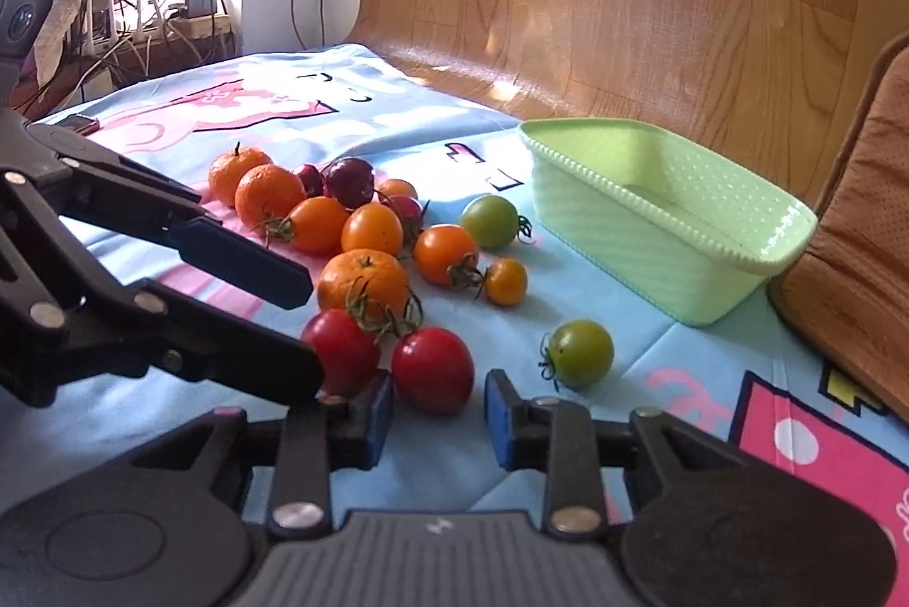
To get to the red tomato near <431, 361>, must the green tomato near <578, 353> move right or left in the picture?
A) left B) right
A
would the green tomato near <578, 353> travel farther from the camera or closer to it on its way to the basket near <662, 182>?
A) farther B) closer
A
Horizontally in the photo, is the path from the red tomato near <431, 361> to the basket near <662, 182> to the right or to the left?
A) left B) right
B
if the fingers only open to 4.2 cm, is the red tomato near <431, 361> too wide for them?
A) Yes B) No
B
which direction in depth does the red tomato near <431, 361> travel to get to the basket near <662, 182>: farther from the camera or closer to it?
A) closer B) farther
B
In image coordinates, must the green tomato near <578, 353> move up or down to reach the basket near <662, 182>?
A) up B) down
A
